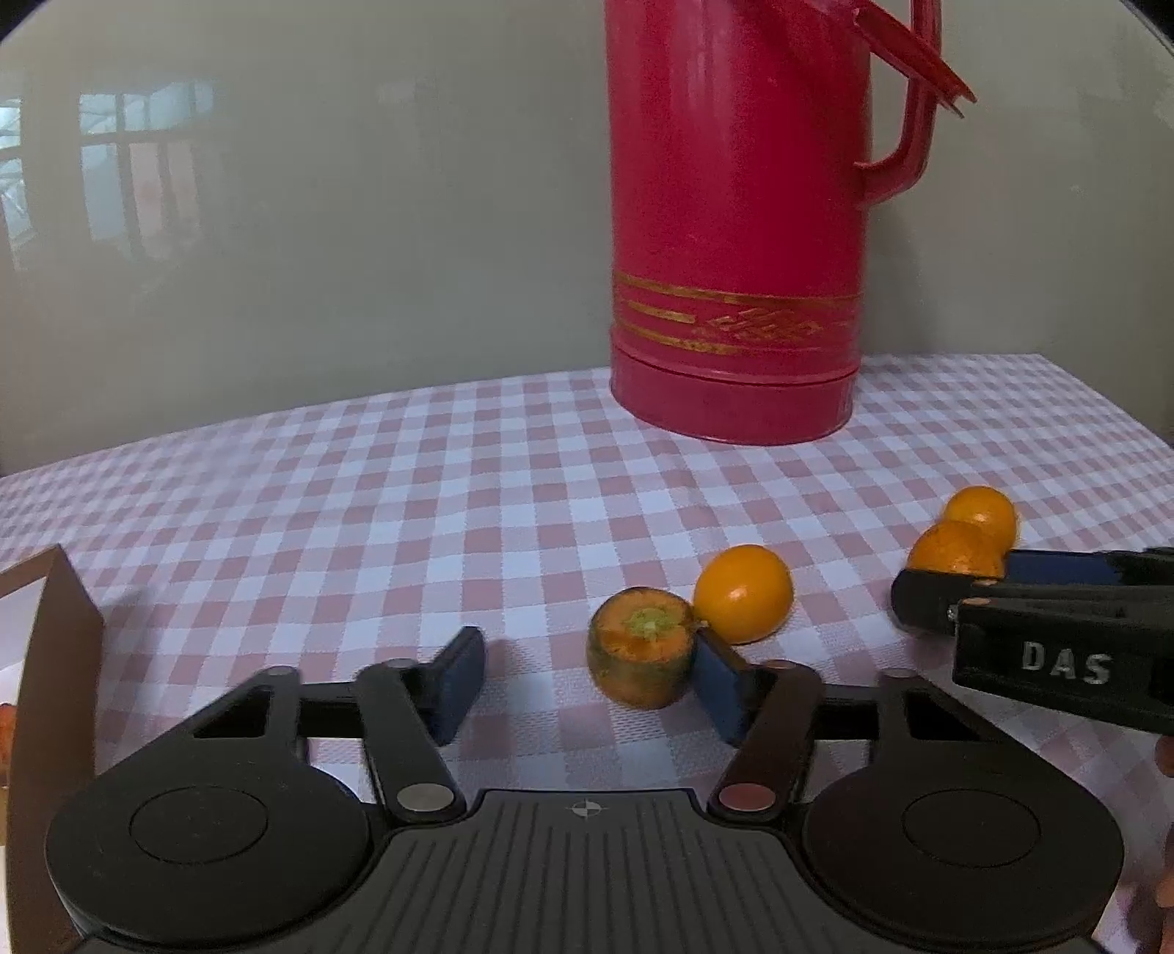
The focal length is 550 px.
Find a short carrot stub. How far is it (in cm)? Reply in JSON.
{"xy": [640, 655], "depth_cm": 14.1}
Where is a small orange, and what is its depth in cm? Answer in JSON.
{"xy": [743, 602], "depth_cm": 16.0}
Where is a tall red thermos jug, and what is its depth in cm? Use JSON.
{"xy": [738, 221], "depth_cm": 22.0}
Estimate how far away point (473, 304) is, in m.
0.363
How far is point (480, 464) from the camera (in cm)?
27.0
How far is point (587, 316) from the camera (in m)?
0.379
